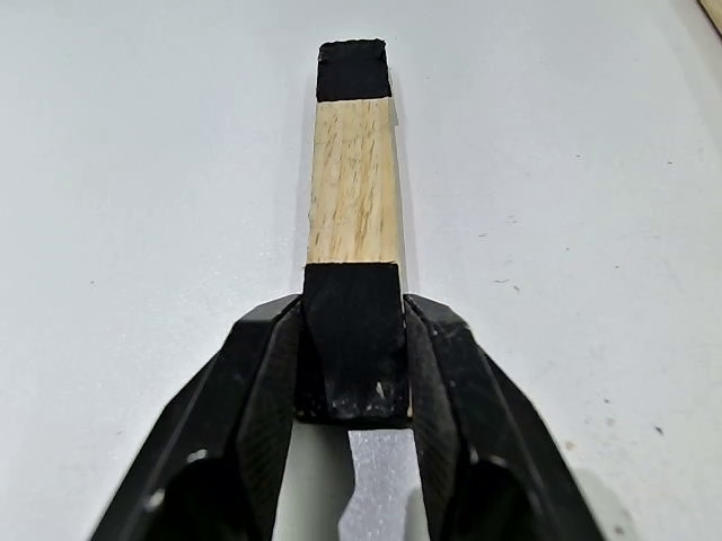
(1) Work out which of the loose bar near [353, 192] and the point at [287, 345] is closer to the camera.
Solution: The point at [287, 345].
(2) Work out which of the point at [278, 470] and the point at [146, 227] is closer to the camera.
Solution: The point at [278, 470].
(3) Could you estimate how far the point at [683, 484] is from the camera?
Solution: The point at [683, 484] sits about 7.5 centimetres away.
(4) depth of the point at [662, 365]
Solution: 8.6 centimetres, roughly.
(5) the depth at the point at [299, 493]?
Solution: The point at [299, 493] sits about 8.0 centimetres away.
(6) Give me the depth of the point at [299, 522].
Solution: About 7.7 centimetres.
